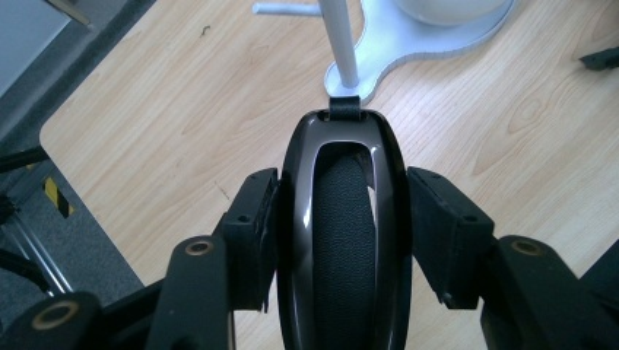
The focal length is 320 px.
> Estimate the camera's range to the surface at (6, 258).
102.5 cm.
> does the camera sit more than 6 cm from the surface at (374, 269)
Yep.
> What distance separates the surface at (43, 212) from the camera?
114.4 cm.
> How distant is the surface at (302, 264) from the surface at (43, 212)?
143.4 cm.
